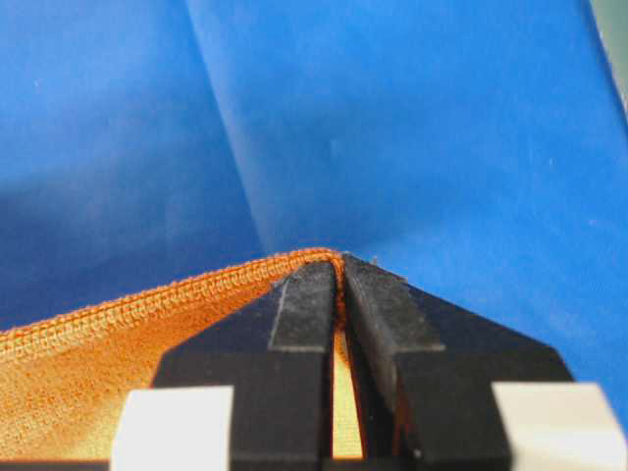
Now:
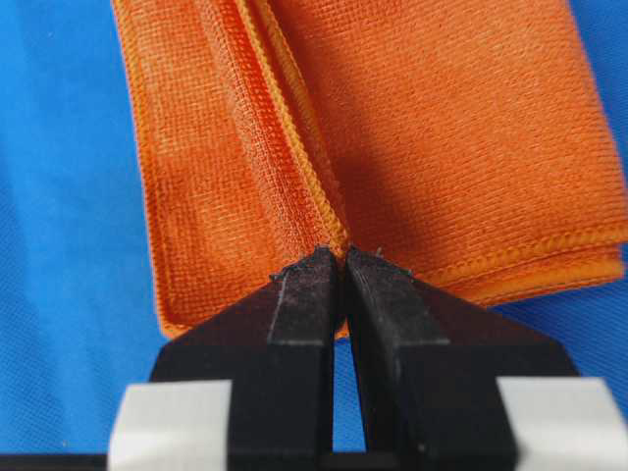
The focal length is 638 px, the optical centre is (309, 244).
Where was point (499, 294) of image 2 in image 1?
out of view
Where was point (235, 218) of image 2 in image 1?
out of view
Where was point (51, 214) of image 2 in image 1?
out of view
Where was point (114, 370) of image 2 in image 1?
out of view
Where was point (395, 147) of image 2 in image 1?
out of view
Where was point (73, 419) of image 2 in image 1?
out of view
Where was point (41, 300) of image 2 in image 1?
out of view
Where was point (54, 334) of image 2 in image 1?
out of view
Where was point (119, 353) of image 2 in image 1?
out of view
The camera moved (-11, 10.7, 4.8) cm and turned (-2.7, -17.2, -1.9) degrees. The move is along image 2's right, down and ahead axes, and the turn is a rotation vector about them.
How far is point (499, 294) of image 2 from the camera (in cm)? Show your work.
Same point in image 1: out of view, so can't triangulate
Depth by eye ≈ 17.9 cm
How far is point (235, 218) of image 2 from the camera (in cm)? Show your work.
Same point in image 1: out of view, so can't triangulate
Depth by eye ≈ 18.9 cm
